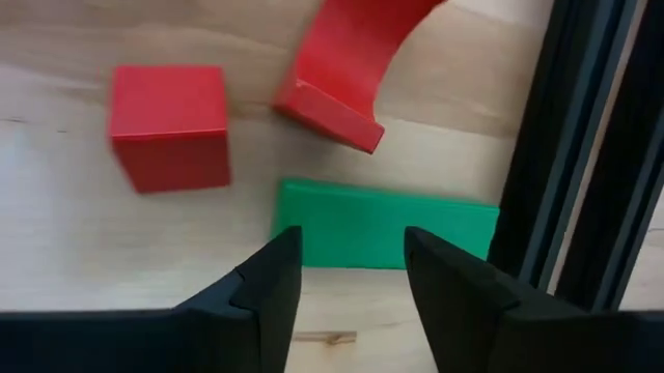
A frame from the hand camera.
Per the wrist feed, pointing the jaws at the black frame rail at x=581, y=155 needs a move up.
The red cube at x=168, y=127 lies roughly 6.8 cm from the fingertips.
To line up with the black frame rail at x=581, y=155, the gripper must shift right.
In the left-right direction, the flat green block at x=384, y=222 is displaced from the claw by 1.1 cm to the right.
